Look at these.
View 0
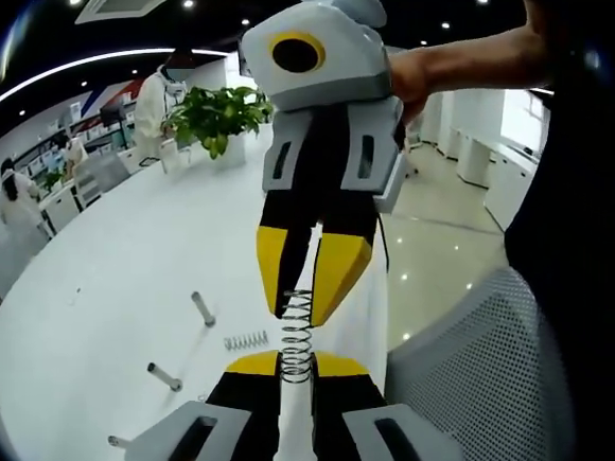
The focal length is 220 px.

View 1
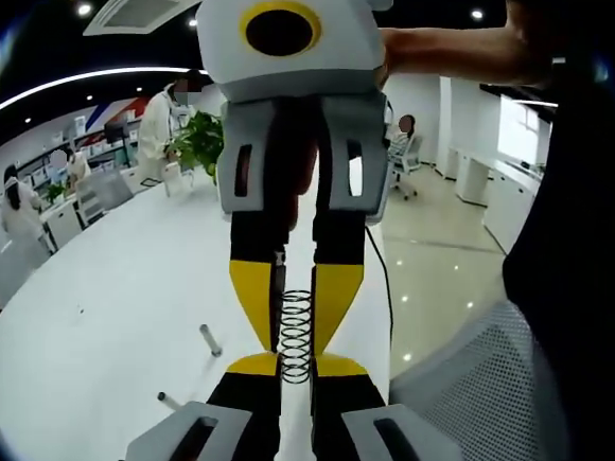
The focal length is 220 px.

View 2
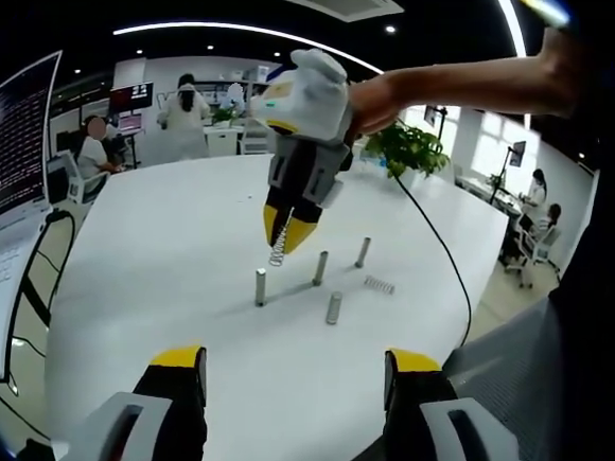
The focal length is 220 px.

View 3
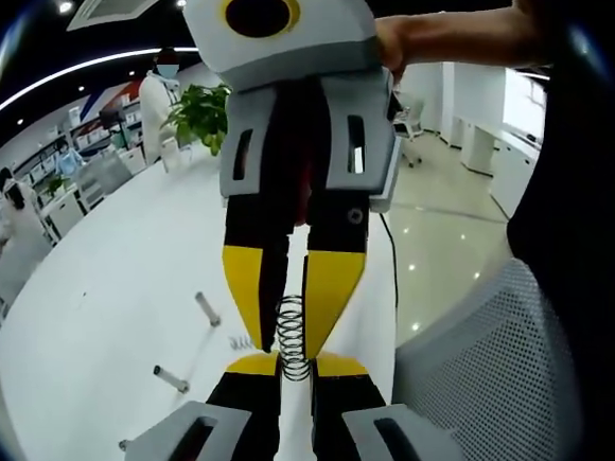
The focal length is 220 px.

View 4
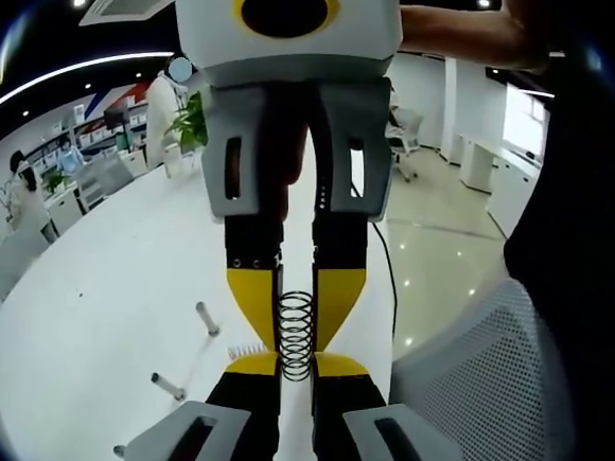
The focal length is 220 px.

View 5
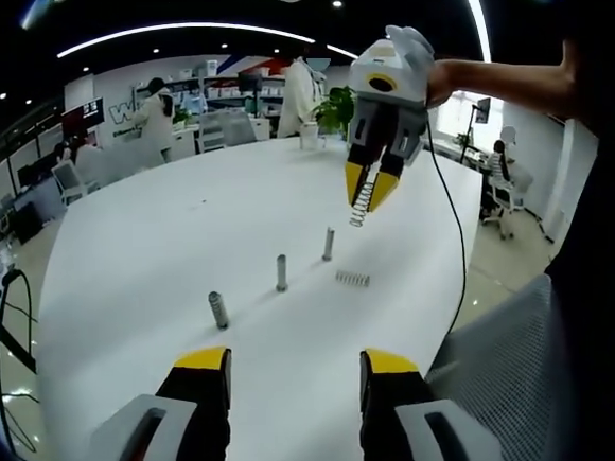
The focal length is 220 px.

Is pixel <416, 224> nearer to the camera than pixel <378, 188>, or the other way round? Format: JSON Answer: {"estimate": "pixel <378, 188>"}
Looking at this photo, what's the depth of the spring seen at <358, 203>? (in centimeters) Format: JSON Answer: {"estimate_cm": 25.3}
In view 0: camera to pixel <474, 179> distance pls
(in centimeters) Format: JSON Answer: {"estimate_cm": 277.5}
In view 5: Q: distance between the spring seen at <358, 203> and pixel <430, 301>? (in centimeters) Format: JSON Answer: {"estimate_cm": 19.6}
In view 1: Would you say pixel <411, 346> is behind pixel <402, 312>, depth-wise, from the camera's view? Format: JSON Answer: {"estimate": false}
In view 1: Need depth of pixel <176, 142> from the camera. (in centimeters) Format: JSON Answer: {"estimate_cm": 65.1}
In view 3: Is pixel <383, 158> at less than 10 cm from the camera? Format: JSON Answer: {"estimate": true}
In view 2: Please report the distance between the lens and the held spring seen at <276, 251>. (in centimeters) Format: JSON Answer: {"estimate_cm": 25.6}
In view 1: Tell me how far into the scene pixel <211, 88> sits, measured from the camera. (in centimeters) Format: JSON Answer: {"estimate_cm": 484.3}
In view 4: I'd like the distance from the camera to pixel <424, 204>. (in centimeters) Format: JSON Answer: {"estimate_cm": 240.2}
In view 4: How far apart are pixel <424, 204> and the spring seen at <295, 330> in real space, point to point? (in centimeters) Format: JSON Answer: {"estimate_cm": 271.7}
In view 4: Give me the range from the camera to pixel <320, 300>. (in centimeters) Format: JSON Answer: {"estimate_cm": 9.2}
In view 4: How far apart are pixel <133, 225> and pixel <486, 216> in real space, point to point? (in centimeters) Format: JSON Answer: {"estimate_cm": 328.0}
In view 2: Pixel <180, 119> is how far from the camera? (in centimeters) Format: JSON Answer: {"estimate_cm": 189.8}
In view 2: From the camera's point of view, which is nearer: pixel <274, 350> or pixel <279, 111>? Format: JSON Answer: {"estimate": "pixel <279, 111>"}
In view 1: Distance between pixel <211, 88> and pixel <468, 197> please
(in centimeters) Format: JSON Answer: {"estimate_cm": 641.9}
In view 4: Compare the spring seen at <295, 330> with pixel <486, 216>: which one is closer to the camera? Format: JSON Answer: {"estimate": "spring seen at <295, 330>"}
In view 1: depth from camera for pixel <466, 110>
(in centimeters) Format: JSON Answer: {"estimate_cm": 324.0}
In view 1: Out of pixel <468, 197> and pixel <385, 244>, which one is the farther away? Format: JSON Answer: {"estimate": "pixel <468, 197>"}
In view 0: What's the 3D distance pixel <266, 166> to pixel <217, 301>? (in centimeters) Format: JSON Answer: {"estimate_cm": 23.2}
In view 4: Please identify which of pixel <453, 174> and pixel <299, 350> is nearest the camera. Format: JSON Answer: {"estimate": "pixel <299, 350>"}
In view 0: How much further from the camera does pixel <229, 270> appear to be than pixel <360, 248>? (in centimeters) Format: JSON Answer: {"estimate_cm": 24.8}
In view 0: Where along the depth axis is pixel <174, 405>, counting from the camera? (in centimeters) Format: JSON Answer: {"estimate_cm": 15.9}
